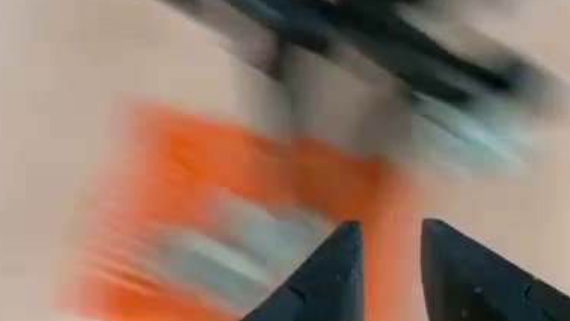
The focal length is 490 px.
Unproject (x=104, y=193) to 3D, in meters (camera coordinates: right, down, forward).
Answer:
(-0.111, 0.021, 0.321)

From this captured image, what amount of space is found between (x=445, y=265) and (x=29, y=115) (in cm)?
32.1

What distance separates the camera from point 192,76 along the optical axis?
35.3 centimetres

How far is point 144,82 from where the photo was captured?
13.75 inches

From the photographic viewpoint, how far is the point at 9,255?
305 mm

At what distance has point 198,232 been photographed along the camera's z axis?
0.311 meters

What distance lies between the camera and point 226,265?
297mm

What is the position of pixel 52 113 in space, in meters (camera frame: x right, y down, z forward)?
(-0.151, -0.031, 0.337)

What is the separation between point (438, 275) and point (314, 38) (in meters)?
0.137

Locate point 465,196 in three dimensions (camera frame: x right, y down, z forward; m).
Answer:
(0.127, 0.026, 0.333)

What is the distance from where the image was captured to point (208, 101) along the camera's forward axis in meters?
0.347

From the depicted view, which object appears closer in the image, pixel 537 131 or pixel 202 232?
pixel 202 232

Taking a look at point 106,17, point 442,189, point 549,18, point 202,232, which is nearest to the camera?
point 202,232

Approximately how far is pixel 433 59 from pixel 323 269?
16.1 centimetres

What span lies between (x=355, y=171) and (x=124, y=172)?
14.9cm

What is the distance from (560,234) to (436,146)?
0.107 metres

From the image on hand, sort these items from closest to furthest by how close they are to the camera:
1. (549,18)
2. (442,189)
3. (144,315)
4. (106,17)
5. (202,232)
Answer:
(144,315) < (202,232) < (442,189) < (106,17) < (549,18)

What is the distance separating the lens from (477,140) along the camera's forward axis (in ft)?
1.138

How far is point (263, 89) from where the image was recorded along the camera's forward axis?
0.353 metres

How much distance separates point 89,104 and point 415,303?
251mm

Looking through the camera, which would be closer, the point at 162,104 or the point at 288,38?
the point at 288,38

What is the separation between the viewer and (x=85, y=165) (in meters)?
0.327
